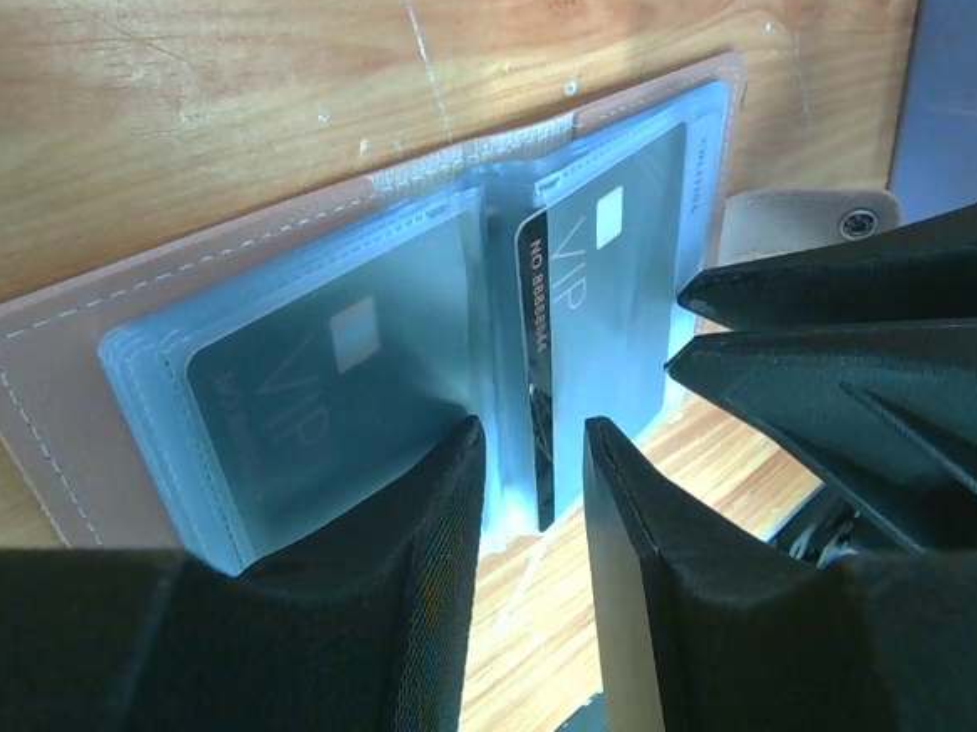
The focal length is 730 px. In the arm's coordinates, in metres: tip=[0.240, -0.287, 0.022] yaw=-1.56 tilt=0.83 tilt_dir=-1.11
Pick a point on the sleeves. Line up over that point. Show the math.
Sleeves: pixel (297, 389)
Going straight down, the gripper lands at: (528, 427)
Offset right in the image ≈ -0.046 m
Offset up in the image ≈ 0.029 m
Image right, in the arm's axes = (cos(yaw), sin(yaw)) = (cos(-1.56), sin(-1.56)) = (0.011, -1.000)
Image up, in the arm's axes = (-sin(yaw), cos(yaw)) = (1.000, 0.011)
Move = offset right × image right + offset up × image up = -0.046 × (0.011, -1.000) + 0.029 × (1.000, 0.011) = (0.028, 0.046) m
Target = tip + move = (0.240, -0.287) + (0.028, 0.046) = (0.268, -0.241) m
Distance to move = √(0.028² + 0.046²) = 0.054 m
Lined up before the move (within 0.02 m)? 0.054 ≥ 0.02, so no
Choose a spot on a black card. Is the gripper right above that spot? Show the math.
Black card: pixel (533, 332)
Going straight down, the gripper lands at: (528, 427)
Offset right in the image ≈ 0.001 m
Offset up in the image ≈ 0.022 m
Image right, in the arm's axes = (cos(yaw), sin(yaw)) = (cos(-1.56), sin(-1.56)) = (0.011, -1.000)
Image up, in the arm's axes = (-sin(yaw), cos(yaw)) = (1.000, 0.011)
Move = offset right × image right + offset up × image up = 0.001 × (0.011, -1.000) + 0.022 × (1.000, 0.011) = (0.022, -0.001) m
Target = tip + move = (0.240, -0.287) + (0.022, -0.001) = (0.262, -0.288) m
Distance to move = √(0.022² + (-0.001)²) = 0.022 m
Lined up (within 0.02 m)? 0.022 ≥ 0.02, so no
